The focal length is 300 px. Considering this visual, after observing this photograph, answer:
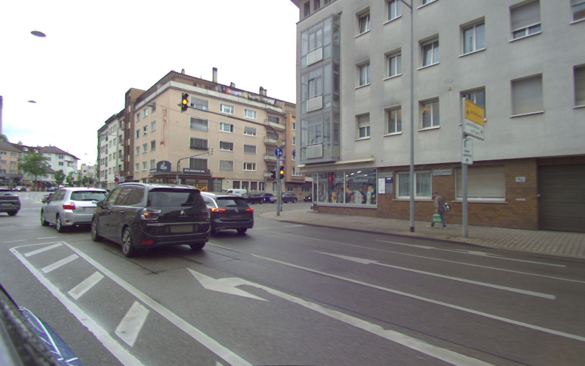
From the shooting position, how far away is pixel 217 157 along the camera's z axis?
1784 inches

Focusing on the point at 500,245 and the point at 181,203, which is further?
the point at 500,245

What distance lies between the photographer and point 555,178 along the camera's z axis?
11.4 metres

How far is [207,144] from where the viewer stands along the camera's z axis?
44.5 m

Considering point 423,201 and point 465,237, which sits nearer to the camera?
point 465,237

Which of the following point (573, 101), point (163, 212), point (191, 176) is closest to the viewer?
point (163, 212)

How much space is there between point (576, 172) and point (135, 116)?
5726cm

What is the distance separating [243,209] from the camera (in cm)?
953

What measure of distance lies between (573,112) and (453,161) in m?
4.28

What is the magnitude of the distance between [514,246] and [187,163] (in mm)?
39439

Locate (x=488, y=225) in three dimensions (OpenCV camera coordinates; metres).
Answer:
(8.37, 1.77, 12.69)

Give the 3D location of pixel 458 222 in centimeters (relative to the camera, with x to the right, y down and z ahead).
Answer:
(762, 177, 1357)

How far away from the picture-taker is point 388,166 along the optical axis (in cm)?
1617

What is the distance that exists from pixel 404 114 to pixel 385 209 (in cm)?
577

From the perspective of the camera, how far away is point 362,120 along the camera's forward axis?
1770 centimetres

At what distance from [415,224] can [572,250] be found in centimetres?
586

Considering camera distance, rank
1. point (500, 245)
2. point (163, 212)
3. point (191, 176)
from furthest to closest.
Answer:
point (191, 176) > point (500, 245) > point (163, 212)

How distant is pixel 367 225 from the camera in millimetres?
13813

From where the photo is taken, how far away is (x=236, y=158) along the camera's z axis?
156 feet

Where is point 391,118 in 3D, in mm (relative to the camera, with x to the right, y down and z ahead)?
(5740, -3392, 16804)

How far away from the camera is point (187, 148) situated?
1667 inches

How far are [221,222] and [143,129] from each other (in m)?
47.1

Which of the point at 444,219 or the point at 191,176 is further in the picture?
the point at 191,176
